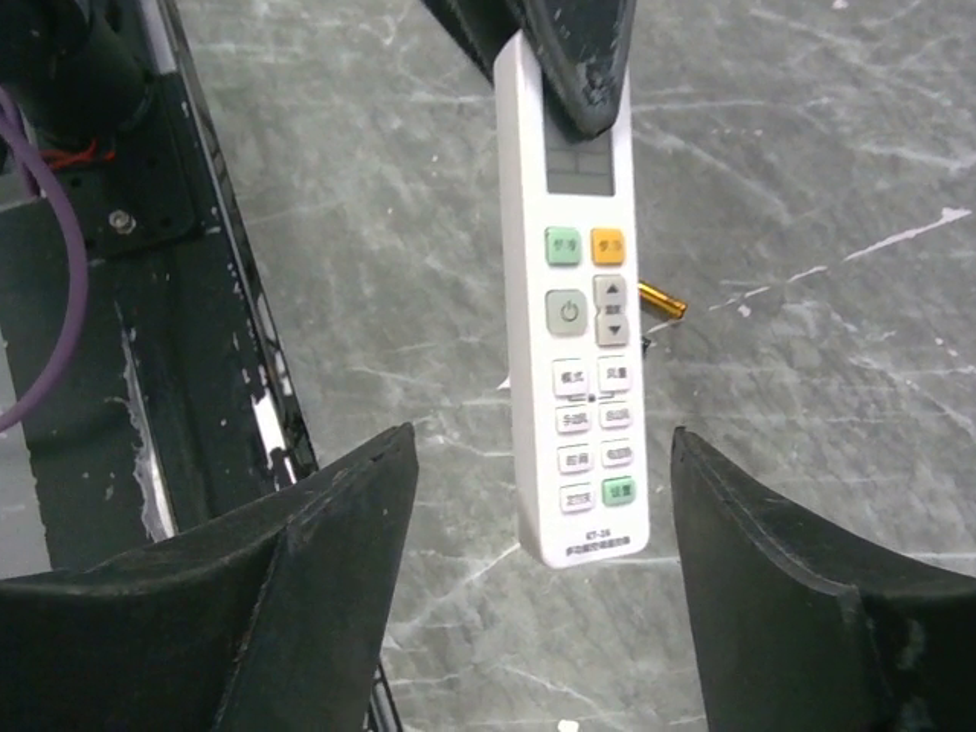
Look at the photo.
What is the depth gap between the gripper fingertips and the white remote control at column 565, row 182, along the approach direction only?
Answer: 7.2 centimeters.
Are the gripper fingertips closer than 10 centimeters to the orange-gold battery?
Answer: No.
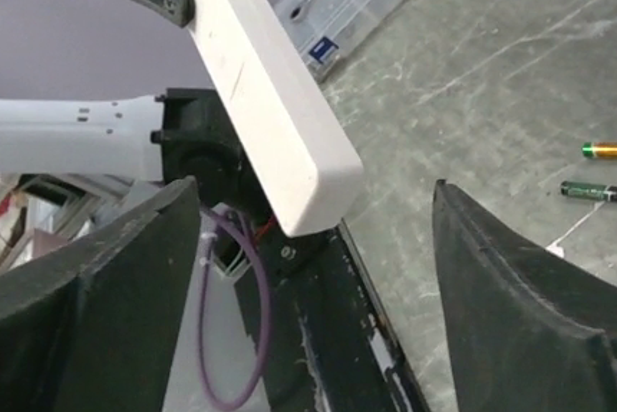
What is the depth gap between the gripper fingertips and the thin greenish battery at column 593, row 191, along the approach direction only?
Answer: 13.8 centimeters.
